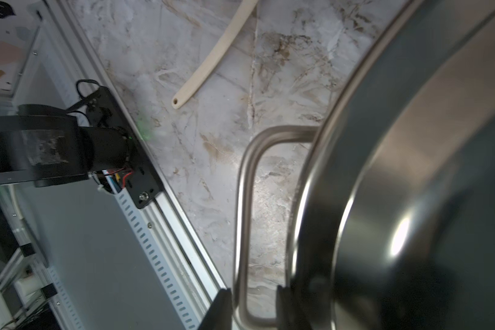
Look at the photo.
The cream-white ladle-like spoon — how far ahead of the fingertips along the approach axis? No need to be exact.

Approximately 0.24m

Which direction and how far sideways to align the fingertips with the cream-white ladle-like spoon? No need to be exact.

Left by 0.07m

